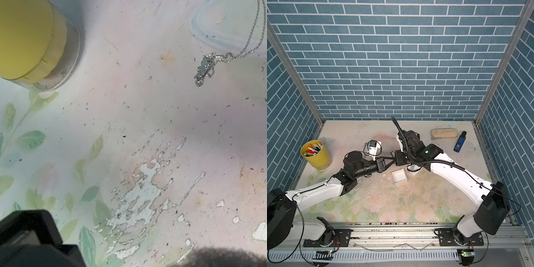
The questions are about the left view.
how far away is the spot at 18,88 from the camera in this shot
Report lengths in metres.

0.591 metres.

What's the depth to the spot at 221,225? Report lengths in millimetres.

325 millimetres.

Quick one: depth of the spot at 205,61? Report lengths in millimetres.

392 millimetres.

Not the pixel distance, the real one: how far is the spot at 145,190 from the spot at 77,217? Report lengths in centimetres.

10.0 centimetres.

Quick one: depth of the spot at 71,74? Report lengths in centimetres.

52.6 centimetres.

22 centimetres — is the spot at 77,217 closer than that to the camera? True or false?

False.

